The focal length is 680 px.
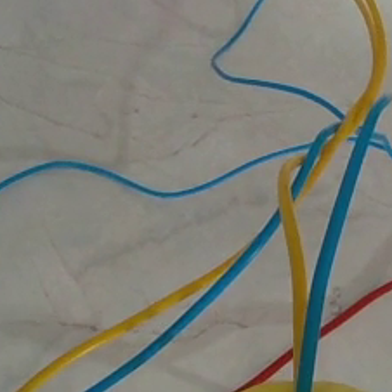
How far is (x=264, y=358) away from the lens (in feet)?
0.77

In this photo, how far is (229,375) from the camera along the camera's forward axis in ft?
0.75

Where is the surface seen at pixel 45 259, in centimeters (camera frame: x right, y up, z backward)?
(-4.6, -2.0, -22.5)

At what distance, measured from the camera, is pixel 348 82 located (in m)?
0.30

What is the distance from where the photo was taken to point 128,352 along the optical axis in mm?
221

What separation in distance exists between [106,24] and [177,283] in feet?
0.34

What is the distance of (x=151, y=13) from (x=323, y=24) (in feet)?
0.27

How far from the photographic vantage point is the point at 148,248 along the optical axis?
23.7cm

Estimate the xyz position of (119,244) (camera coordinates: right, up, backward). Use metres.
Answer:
(-0.025, -0.016, -0.234)

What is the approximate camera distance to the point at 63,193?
0.23 m

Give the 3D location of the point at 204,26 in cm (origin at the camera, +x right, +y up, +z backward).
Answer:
(0.4, 7.0, -28.2)

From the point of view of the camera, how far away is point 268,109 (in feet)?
0.91

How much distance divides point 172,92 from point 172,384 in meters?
0.11

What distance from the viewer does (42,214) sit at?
230mm

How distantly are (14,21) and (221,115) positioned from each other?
0.269 ft

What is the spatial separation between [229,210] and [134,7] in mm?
91

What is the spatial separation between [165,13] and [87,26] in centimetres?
3.3

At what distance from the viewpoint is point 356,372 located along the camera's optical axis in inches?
9.61
